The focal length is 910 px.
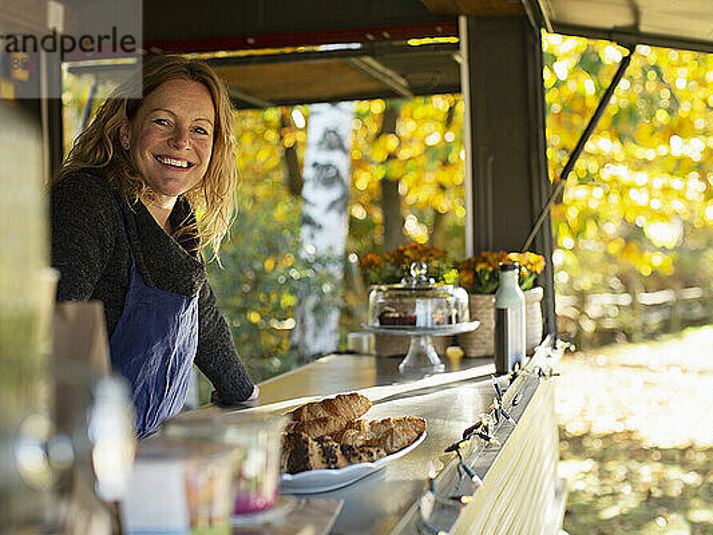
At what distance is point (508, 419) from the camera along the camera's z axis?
1.93 metres

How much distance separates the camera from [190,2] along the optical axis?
3997 millimetres

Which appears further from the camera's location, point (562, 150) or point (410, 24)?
point (562, 150)

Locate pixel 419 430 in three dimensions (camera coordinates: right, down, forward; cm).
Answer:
(10, 27, 152)

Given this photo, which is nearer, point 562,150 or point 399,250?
point 399,250

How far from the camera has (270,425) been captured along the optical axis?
82 cm

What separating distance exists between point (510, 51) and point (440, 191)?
3.08 meters

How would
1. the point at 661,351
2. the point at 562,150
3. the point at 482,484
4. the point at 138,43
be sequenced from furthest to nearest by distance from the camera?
1. the point at 661,351
2. the point at 562,150
3. the point at 138,43
4. the point at 482,484

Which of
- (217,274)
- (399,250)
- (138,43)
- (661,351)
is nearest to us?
(399,250)

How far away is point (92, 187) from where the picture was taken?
1.86 m

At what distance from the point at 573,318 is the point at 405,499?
26.6 ft

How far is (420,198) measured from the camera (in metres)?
6.74

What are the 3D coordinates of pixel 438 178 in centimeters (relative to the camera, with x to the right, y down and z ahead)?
(57, -63, 643)

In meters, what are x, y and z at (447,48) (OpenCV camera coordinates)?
(0.37, -0.89, 3.72)

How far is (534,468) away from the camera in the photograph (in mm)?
2510

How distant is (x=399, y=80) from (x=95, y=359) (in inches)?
127

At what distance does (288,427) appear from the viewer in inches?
60.6

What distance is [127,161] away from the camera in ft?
6.73

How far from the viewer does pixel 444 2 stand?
3467mm

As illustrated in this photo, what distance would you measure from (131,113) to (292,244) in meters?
2.77

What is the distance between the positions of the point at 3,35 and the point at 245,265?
1.72 m

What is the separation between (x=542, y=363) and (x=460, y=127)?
1625mm

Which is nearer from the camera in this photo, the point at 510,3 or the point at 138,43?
the point at 510,3
